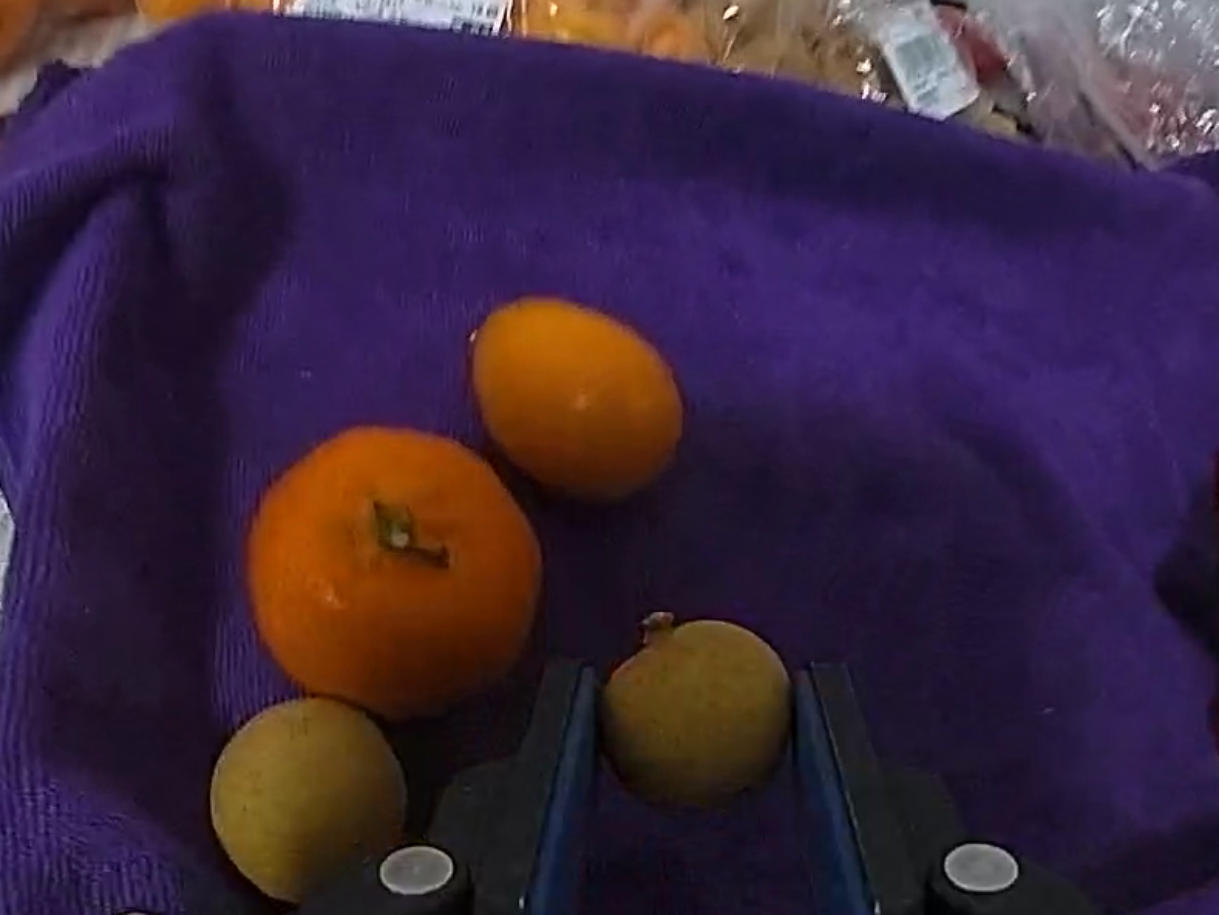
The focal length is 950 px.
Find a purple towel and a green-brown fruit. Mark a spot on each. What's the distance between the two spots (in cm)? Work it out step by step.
Purple towel: at (969, 370), depth ≈ 23.5 cm
Green-brown fruit: at (703, 697), depth ≈ 10.9 cm
Offset in the image plane ≈ 8.5 cm
Depth offset = 23.5 - 10.9 = 12.6 cm
Straight-line distance = sqrt(offset in the image plane^2 + depth offset^2) = sqrt(8.5^2 + 12.6^2) = 15.2 cm
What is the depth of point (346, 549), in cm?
11.5
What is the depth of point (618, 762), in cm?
11.2
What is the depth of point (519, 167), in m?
0.209
